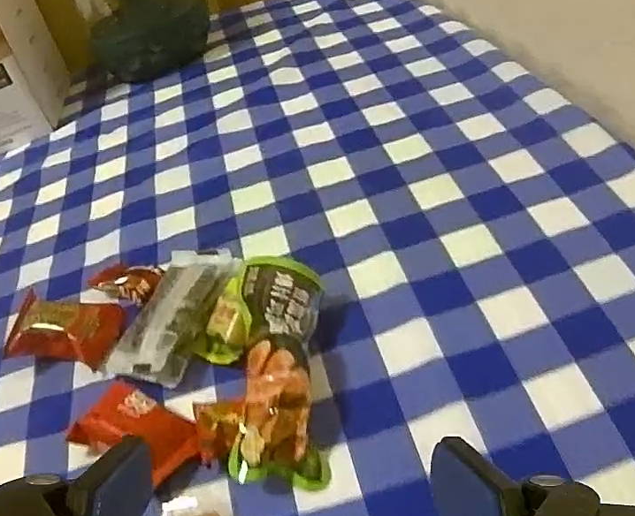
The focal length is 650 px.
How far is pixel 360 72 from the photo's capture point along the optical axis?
549 millimetres

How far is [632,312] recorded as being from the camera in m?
0.30

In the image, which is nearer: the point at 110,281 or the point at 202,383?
the point at 202,383

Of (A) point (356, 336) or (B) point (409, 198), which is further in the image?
(B) point (409, 198)

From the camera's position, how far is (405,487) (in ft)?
0.85

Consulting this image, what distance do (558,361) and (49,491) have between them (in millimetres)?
249

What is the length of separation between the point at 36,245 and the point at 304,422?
29.5 centimetres

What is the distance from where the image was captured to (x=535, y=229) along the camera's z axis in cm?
35.8

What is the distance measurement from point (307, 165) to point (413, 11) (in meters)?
0.27

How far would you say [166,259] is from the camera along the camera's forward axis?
0.42 metres

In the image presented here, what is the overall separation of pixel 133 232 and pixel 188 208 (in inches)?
1.65

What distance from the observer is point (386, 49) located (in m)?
0.58

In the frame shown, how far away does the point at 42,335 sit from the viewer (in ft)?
1.15

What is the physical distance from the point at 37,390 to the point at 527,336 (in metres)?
0.27

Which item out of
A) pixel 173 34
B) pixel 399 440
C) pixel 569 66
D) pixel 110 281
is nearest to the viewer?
pixel 399 440

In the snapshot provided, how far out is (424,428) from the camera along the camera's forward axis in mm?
279

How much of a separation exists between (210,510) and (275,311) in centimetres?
9.8

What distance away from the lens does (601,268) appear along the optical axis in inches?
12.73

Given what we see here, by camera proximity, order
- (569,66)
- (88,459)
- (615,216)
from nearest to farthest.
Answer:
(88,459) → (615,216) → (569,66)

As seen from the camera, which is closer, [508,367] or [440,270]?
[508,367]

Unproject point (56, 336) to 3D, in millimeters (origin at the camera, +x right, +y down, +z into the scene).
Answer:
(-146, 43, 350)

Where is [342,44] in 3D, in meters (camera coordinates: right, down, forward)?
(0.025, -0.203, 0.606)

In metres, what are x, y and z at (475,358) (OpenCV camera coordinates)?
(0.074, 0.046, 0.301)
